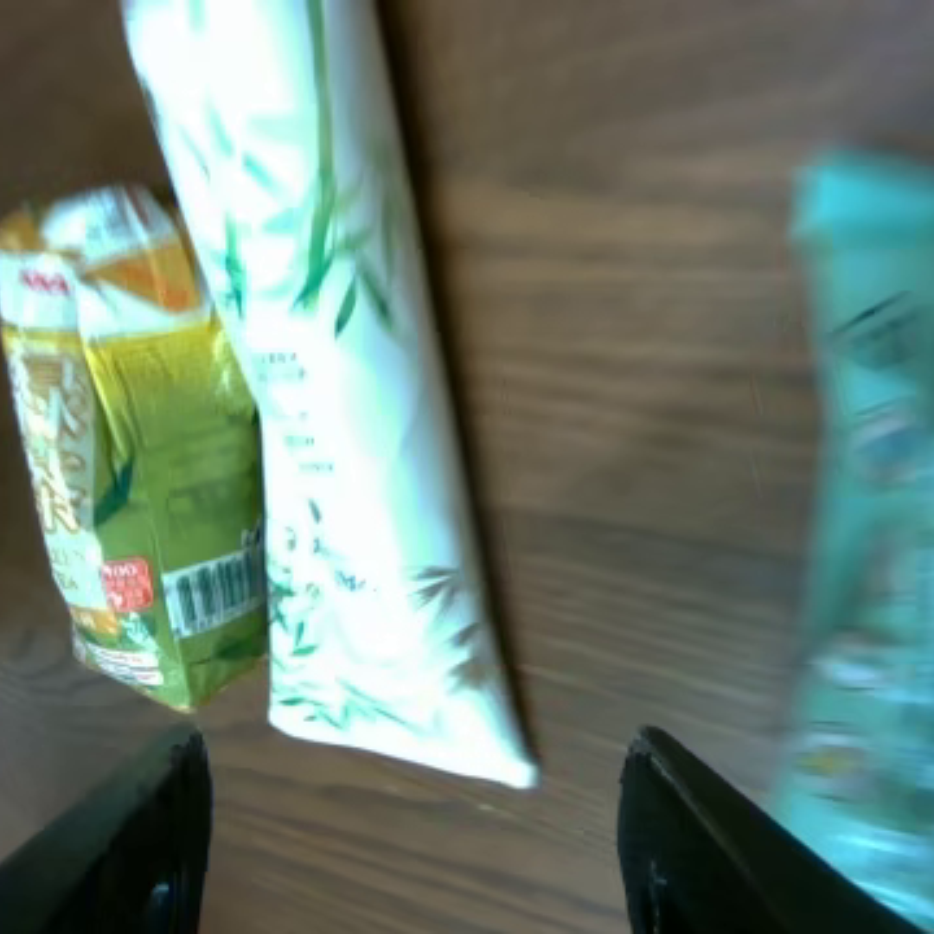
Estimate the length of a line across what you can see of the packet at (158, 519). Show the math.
Physical size: about 13.6 cm
Edge pixels: (87, 192), (198, 702)
Size in the image = sqrt((198 - 87)^2 + (702 - 192)^2) = 522 px
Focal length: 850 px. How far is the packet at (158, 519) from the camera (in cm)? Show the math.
Depth = focal length * physical size / size in the image = 850 * 13.6 / 522 = 22.1 cm
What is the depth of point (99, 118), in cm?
24.1
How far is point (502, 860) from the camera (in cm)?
23.0
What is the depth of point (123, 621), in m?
0.224
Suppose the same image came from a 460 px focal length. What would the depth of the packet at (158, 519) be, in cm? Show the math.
Depth = focal length * physical size / size in the image = 460 * 13.6 / 522 = 12.0 cm
